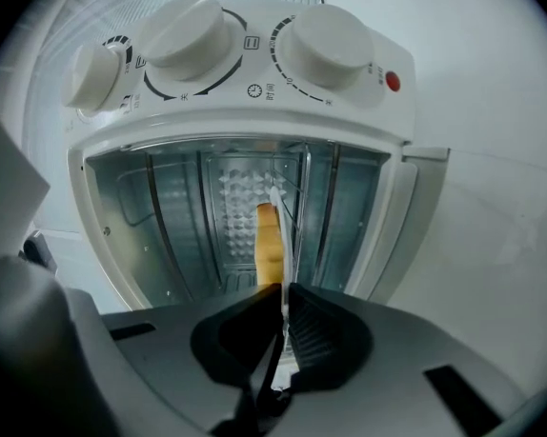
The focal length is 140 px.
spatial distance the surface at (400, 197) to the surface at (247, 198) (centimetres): 28
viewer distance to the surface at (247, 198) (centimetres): 32
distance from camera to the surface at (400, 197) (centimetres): 8
